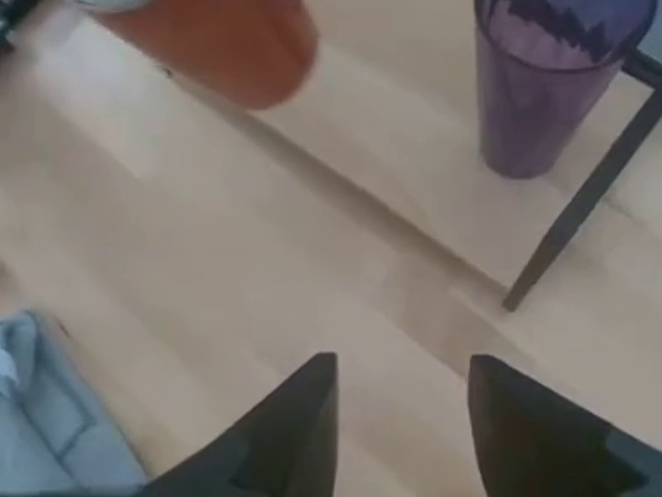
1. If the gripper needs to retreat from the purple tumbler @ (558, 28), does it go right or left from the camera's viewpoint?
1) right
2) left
2)
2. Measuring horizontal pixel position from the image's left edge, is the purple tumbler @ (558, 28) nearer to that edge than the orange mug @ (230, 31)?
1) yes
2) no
2)
